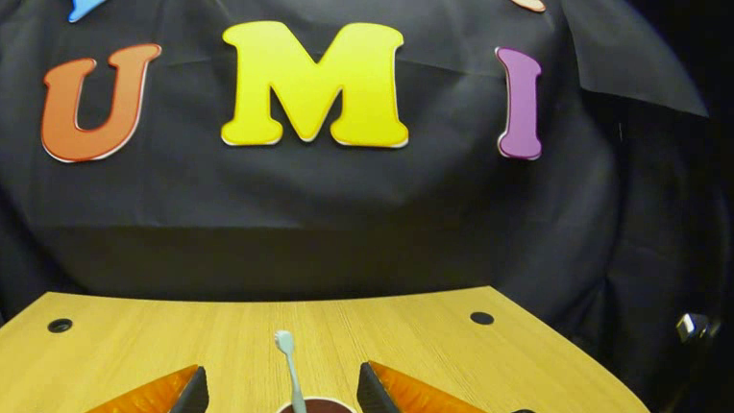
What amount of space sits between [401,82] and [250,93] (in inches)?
11.51

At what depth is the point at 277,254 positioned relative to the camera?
1.829 ft

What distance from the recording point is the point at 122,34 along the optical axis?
42.5cm

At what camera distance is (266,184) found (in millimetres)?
531

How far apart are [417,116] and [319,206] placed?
28.3 cm

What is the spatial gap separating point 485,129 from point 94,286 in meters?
0.944

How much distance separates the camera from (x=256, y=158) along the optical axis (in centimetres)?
52.4

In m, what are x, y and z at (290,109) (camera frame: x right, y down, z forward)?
(-0.130, -0.205, 0.529)

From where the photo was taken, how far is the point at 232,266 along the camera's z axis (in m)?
0.535

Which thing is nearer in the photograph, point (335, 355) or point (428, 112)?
point (335, 355)

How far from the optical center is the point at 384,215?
59.8 cm

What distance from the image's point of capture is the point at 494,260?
0.724m

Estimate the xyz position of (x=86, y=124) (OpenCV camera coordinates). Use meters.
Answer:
(-0.540, -0.223, 0.410)

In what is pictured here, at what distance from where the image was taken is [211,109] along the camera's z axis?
49.4cm

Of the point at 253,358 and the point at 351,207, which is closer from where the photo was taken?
the point at 253,358

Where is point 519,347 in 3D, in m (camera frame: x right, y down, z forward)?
(0.304, 0.272, 0.469)

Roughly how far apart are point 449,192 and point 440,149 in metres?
0.102

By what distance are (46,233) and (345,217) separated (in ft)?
2.129

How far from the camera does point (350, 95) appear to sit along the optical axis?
1.815 feet

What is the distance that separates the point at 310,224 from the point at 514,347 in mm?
469

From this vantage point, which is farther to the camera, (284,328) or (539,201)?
(539,201)
